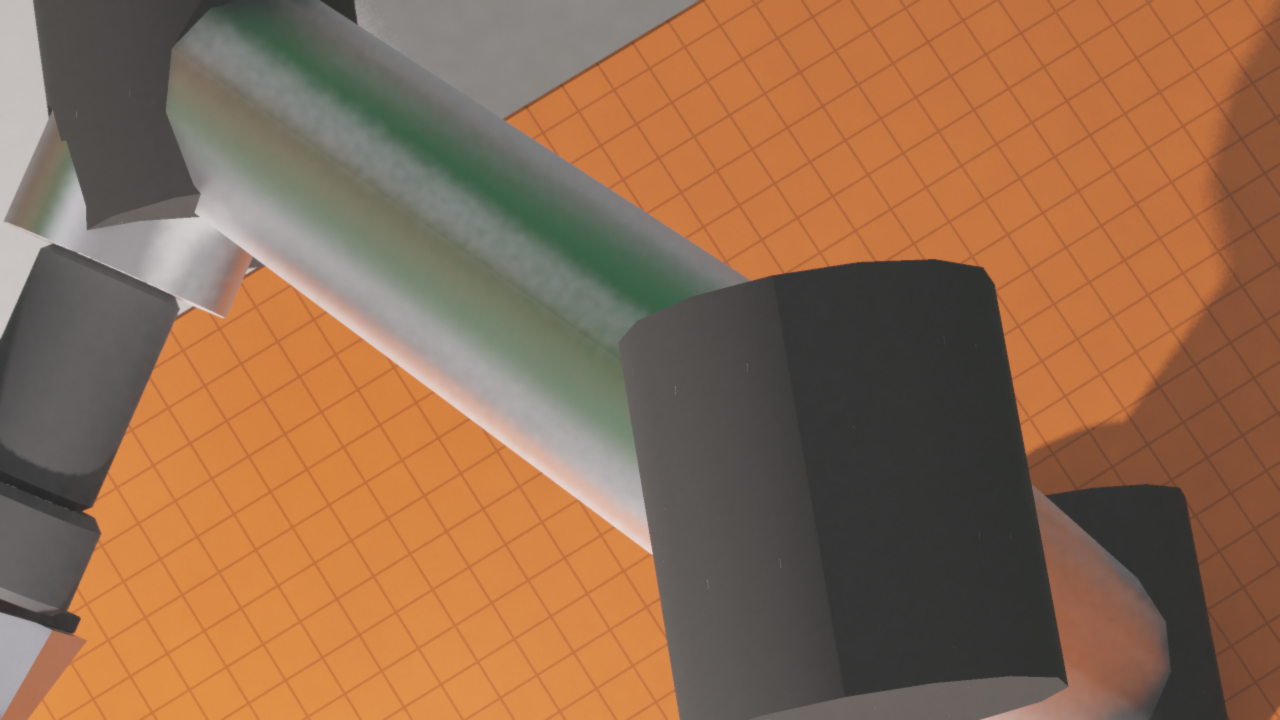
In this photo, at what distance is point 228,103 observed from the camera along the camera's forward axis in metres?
1.26

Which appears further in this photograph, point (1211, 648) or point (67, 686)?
point (67, 686)

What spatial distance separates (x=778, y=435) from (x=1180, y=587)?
1.417 feet

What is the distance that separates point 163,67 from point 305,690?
0.40 metres

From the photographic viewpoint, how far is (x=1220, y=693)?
1.47m

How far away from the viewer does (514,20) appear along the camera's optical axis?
2.48m

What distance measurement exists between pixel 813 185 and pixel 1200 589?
270mm

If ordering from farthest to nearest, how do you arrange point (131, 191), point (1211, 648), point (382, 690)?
1. point (382, 690)
2. point (1211, 648)
3. point (131, 191)

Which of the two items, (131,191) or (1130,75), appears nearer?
(131,191)

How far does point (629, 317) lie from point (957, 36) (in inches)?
22.62

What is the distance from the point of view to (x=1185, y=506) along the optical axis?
1.49 metres

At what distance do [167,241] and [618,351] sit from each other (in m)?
0.23

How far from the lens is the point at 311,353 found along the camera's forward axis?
164.5cm

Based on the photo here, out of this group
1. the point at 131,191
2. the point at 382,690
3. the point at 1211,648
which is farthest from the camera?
the point at 382,690

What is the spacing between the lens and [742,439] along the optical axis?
106.2 cm

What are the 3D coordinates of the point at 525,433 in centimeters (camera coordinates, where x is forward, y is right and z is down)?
(115.0, -3.1, 2.0)

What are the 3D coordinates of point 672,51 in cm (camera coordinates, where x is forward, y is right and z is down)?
(167.1, 1.3, -12.3)

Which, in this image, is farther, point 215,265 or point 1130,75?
point 1130,75

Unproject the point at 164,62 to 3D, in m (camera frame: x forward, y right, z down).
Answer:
(1.284, -0.145, -0.091)

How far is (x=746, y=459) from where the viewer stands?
1.06m

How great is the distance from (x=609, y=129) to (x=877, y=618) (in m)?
0.64

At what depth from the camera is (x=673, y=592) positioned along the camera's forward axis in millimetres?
1082

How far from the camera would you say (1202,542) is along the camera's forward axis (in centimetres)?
162.7
